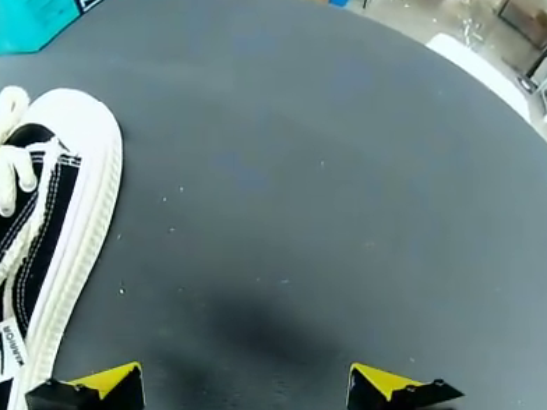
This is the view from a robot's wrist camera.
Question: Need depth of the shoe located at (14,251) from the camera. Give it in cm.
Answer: 10.2 cm

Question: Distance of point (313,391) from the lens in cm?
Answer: 13.7 cm

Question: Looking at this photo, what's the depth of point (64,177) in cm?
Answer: 13.1 cm

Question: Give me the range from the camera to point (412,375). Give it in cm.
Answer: 14.3 cm

